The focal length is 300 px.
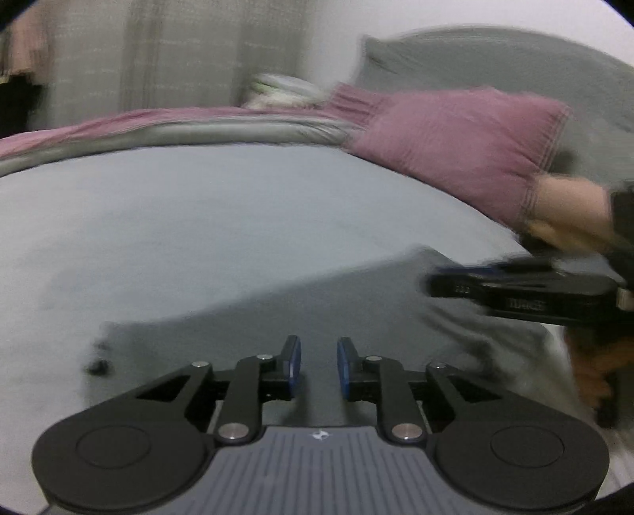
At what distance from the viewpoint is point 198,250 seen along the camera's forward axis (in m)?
0.301

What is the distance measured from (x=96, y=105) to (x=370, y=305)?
2494 mm

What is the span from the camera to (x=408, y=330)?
218mm

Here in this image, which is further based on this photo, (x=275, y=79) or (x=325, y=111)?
(x=275, y=79)

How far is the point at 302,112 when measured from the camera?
1.030 metres

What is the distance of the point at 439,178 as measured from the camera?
67.2 centimetres

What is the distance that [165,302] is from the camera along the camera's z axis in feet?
0.738

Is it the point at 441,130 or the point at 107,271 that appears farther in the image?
the point at 441,130

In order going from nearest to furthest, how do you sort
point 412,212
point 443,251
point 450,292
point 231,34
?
point 450,292 < point 443,251 < point 412,212 < point 231,34

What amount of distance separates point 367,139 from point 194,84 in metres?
1.779

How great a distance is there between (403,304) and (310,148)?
0.835 m

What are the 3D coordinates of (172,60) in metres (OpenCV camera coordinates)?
(-1.120, -1.626, 1.593)

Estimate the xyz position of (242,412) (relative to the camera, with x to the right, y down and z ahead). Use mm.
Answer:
(-19, 35, 67)

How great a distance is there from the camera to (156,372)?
0.135 meters

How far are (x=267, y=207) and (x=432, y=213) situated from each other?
0.312 m

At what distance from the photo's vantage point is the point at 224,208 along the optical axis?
407mm

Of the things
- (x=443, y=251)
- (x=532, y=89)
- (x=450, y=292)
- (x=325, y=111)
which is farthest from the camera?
(x=325, y=111)

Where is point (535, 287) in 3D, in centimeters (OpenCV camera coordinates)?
(12.6, 0.8, 13.8)

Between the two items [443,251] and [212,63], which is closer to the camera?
[443,251]

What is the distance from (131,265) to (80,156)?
815 millimetres

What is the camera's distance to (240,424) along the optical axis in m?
0.062

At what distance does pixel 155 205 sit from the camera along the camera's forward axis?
1.285 ft
